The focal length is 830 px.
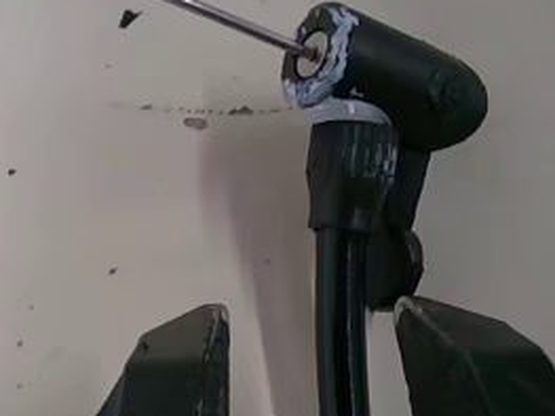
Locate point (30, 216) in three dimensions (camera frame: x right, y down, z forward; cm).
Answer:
(-4.3, 0.2, 14.4)

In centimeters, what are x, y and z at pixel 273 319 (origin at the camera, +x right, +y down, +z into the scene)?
(-0.1, 1.9, 13.8)

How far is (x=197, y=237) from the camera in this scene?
0.469ft

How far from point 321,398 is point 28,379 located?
49 millimetres

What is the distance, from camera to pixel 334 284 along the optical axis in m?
0.125

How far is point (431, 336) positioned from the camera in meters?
0.088

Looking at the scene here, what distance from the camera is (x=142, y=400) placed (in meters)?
0.073

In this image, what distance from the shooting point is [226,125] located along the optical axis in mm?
151

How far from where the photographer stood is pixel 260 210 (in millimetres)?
145

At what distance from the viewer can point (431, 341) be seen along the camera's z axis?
0.288ft

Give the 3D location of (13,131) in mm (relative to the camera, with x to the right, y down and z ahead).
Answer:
(-48, -14, 150)

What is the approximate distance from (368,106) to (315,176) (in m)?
0.013

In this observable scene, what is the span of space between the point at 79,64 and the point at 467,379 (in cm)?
10.4

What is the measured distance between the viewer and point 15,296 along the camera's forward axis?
0.138 meters

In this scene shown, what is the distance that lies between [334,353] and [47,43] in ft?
0.266

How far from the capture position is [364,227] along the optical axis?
126 mm
